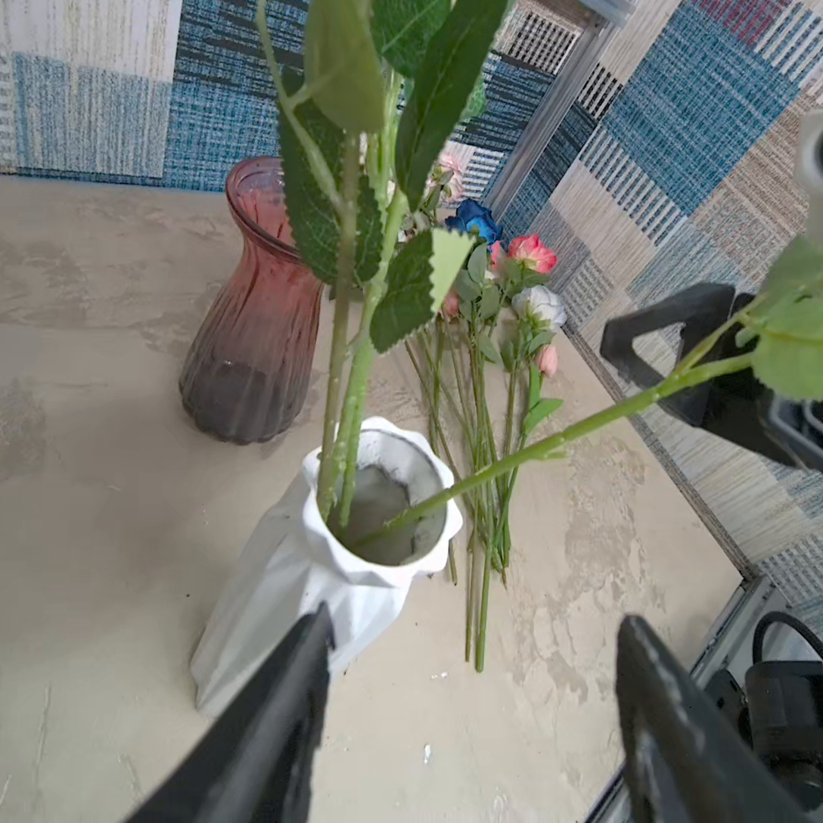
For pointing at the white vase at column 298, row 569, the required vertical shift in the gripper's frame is down.
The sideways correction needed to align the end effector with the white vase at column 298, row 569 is 0.070 metres to the left.
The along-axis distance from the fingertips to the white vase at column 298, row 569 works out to 0.089 metres.
